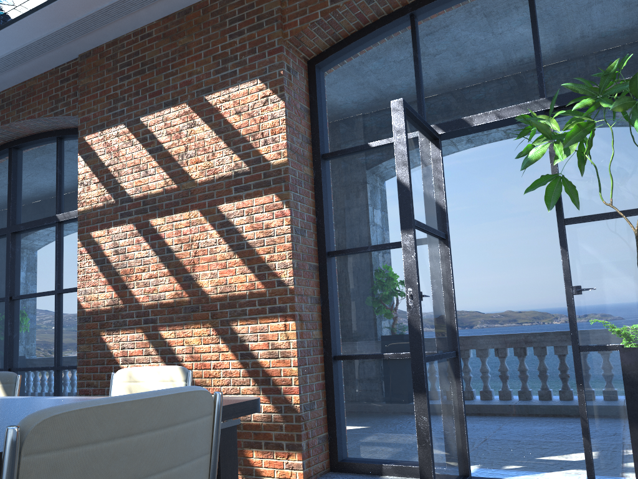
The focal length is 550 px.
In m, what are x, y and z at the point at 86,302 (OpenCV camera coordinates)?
(-2.18, 0.39, 5.19)

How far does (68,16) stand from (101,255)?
7.09 ft

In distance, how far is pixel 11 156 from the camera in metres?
6.74

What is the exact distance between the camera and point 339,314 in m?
4.42

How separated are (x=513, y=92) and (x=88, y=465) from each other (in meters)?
3.75

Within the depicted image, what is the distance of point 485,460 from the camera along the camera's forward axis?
433cm

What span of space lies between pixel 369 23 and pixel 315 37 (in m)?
0.45

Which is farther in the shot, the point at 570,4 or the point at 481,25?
the point at 481,25

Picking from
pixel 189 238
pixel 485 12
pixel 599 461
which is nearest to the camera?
pixel 599 461

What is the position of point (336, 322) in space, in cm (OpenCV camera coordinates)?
(14, 49, 443)

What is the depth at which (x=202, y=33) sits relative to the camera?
4794 millimetres

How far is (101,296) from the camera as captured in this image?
5104 millimetres

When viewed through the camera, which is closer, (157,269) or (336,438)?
(336,438)

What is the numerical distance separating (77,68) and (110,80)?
0.60m

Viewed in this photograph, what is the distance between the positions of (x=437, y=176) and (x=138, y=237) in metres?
2.68

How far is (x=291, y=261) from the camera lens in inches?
163

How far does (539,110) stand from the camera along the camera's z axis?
3737 millimetres

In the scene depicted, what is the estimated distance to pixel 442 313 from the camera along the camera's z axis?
3.75 metres

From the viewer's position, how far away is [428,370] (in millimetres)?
3366

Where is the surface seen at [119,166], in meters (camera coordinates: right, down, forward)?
(-1.86, -0.89, 5.15)

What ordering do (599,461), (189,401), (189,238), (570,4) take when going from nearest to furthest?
(189,401) < (599,461) < (570,4) < (189,238)

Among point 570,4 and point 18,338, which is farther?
point 18,338

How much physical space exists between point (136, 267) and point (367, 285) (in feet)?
6.87
